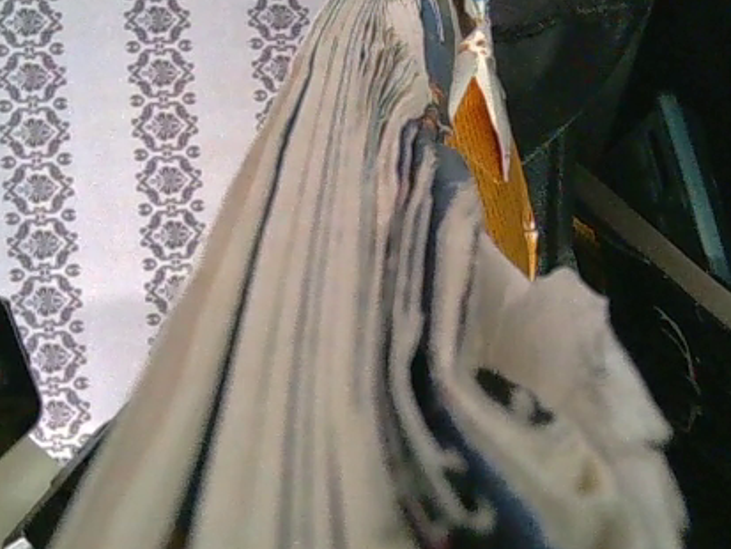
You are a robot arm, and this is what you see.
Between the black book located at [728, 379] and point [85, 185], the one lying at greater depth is point [85, 185].
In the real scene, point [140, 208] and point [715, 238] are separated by 599 millimeters, point to point.
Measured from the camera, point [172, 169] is 761 millimeters away.
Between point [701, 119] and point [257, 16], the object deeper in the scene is point [257, 16].
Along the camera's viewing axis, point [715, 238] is 315 millimeters out.
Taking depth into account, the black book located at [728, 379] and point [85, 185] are 650 millimeters apart.
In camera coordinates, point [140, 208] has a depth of 754 millimeters.
